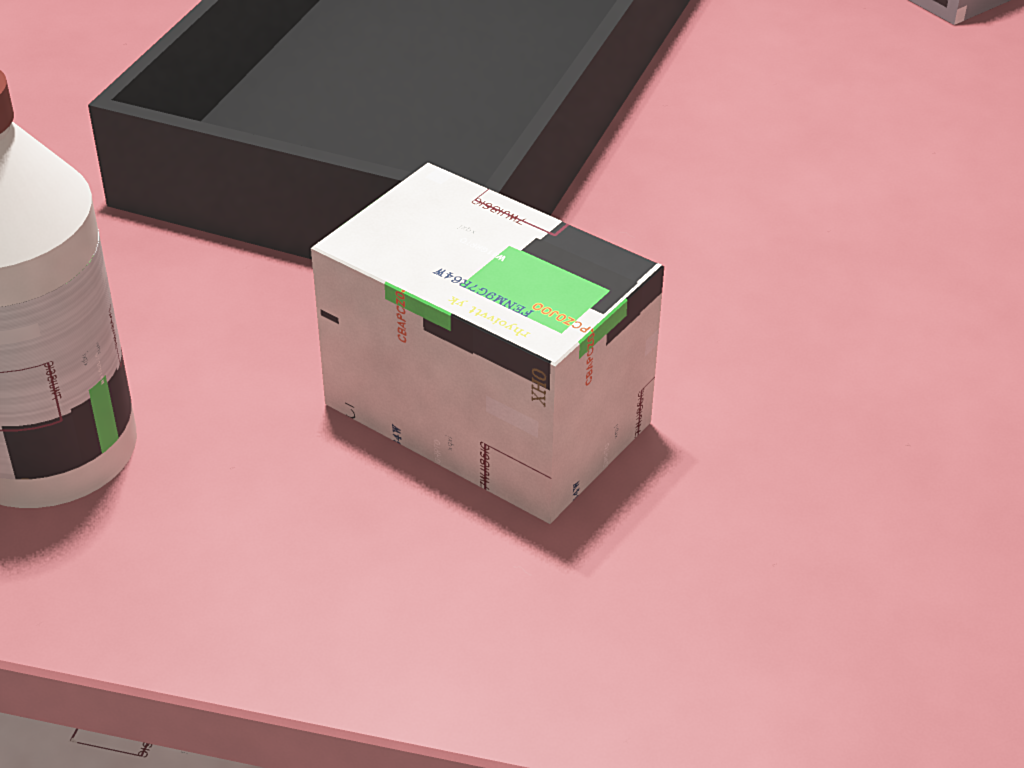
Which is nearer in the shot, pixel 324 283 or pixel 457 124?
pixel 324 283

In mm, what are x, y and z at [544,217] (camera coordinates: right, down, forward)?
(12, -63, 631)

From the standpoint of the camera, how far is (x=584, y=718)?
556mm

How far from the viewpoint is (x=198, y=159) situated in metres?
0.728

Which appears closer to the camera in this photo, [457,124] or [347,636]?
[347,636]

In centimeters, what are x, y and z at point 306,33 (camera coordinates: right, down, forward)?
(-10.7, -18.3, 87.9)

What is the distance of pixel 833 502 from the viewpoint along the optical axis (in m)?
0.632

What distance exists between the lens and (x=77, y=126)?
817 mm

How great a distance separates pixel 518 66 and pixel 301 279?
0.196 metres

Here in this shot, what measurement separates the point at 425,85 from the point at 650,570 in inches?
13.15

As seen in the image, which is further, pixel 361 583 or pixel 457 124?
pixel 457 124

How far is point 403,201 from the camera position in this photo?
0.638 metres

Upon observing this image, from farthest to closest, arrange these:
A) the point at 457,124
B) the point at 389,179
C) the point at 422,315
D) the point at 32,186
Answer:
the point at 457,124 > the point at 389,179 > the point at 422,315 > the point at 32,186

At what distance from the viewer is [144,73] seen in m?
0.756

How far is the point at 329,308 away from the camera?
63.1 centimetres

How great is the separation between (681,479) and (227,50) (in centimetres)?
33.9

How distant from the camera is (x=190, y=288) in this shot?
72.4cm

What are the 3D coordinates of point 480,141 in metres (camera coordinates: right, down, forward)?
(-0.015, -0.116, 0.805)

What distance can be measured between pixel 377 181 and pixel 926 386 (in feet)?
0.786

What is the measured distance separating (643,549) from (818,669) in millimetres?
79

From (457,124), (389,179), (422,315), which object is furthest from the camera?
(457,124)

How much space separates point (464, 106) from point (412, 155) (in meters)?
0.049

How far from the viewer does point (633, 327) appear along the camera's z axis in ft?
2.003
